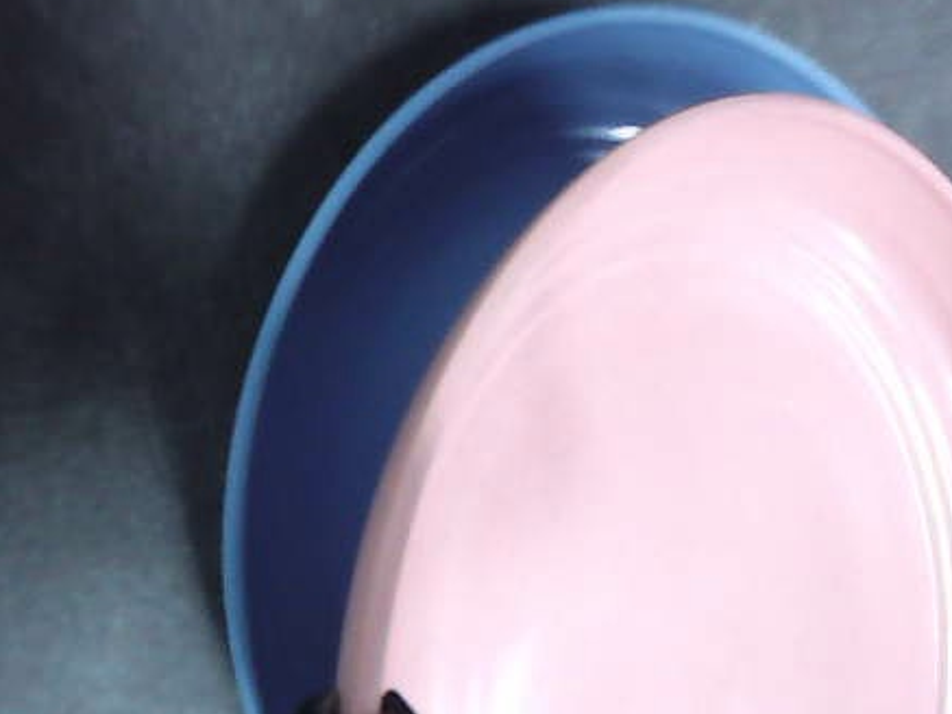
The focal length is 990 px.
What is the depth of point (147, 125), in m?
0.17
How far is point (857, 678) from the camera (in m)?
0.21
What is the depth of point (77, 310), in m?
0.17
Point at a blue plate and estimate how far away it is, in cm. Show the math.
Pixel: (478, 151)
Opposite edges: (223, 548), (718, 15)
Span in the image = sqrt((718 - 223)^2 + (548 - 15)^2) = 727 px
Physical span: about 15.6 cm
Depth = focal length * physical span / span in the image = 990 * 15.6 / 727 = 21.2 cm
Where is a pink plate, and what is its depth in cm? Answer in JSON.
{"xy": [696, 580], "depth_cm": 18.7}
